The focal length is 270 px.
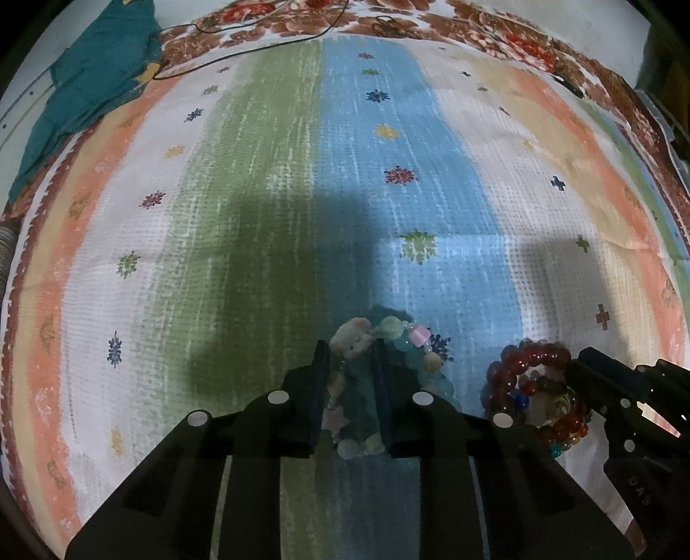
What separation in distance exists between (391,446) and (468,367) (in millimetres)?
77

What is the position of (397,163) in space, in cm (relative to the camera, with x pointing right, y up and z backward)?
(3.4, 8.5, -17.2)

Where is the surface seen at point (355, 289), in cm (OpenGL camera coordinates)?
(0.3, -0.3, -13.9)

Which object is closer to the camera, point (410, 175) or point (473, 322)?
point (473, 322)

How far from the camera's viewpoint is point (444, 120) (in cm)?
19.6

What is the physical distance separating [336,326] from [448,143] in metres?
0.168

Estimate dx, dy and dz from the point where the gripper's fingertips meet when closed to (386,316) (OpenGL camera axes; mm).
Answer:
(19, 18, -3)

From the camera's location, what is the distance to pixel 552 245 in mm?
147

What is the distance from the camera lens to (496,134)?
0.192m

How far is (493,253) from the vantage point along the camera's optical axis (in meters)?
0.145

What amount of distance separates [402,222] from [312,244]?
5.4 cm

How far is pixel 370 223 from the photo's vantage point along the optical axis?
153mm

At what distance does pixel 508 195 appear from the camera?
16.2 cm

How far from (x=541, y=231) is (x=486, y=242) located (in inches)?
2.12

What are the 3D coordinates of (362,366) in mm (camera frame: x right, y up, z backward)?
(6, -37, -116)

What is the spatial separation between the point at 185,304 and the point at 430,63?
1.293 ft

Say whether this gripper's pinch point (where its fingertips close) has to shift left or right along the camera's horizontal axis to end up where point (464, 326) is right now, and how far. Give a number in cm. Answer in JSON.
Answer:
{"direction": "right", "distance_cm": 6.1}

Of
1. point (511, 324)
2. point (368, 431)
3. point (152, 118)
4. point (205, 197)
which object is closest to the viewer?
point (368, 431)

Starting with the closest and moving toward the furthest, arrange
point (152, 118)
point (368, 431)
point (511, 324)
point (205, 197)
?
point (368, 431)
point (511, 324)
point (205, 197)
point (152, 118)

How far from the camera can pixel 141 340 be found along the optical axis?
0.118m

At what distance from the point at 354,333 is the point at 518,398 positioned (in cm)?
9.9

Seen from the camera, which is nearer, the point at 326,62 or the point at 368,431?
the point at 368,431

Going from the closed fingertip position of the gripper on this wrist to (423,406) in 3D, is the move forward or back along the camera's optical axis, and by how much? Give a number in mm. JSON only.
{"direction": "back", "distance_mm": 57}

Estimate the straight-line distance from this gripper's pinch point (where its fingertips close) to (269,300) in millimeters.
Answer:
49

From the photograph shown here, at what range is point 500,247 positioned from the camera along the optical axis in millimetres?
147

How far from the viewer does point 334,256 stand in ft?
0.477

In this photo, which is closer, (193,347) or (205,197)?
(193,347)
